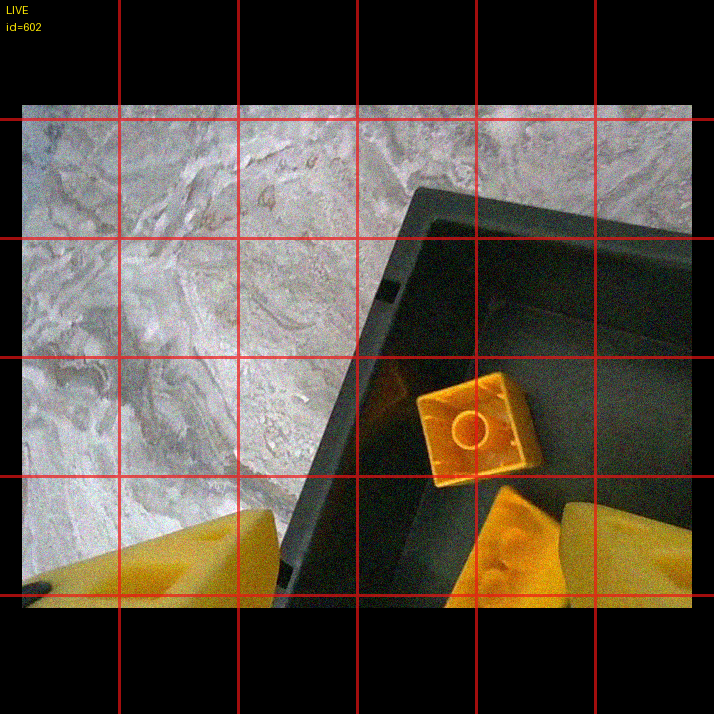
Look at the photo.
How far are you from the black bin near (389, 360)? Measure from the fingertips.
~6.4 centimetres

